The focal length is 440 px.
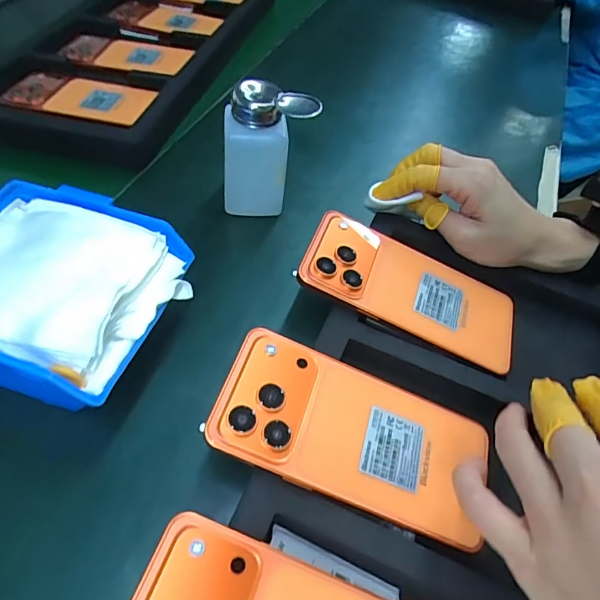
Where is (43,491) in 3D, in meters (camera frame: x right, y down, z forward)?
(-0.143, 0.106, 0.246)

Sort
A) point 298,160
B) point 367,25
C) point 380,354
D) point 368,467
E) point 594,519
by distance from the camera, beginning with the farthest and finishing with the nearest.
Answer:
1. point 367,25
2. point 298,160
3. point 380,354
4. point 368,467
5. point 594,519

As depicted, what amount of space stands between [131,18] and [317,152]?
346 mm

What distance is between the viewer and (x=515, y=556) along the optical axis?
175 mm

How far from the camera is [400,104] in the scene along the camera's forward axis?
1.860 ft

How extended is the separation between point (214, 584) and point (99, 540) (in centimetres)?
8.0

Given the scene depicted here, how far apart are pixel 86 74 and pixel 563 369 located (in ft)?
1.795

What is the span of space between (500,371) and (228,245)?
0.230 meters

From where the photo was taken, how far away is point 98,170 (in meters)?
0.445

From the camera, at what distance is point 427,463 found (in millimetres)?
257

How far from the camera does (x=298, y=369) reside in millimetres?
264

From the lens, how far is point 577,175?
102.9 cm

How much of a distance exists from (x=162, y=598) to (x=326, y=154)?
40.4cm

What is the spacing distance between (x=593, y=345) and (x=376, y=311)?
0.552 ft

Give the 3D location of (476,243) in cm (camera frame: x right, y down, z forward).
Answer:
(13.4, -4.3, 33.6)

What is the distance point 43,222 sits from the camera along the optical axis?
11.19 inches

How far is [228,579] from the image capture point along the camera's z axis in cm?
20.1

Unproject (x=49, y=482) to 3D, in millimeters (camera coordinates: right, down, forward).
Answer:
(-141, 102, 249)

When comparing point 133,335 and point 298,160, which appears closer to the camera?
point 133,335

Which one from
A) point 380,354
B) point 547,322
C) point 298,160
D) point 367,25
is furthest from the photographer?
point 367,25

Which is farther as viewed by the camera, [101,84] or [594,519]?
[101,84]

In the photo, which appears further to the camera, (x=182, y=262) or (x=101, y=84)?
(x=101, y=84)

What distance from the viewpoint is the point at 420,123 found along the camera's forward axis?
65.2 centimetres
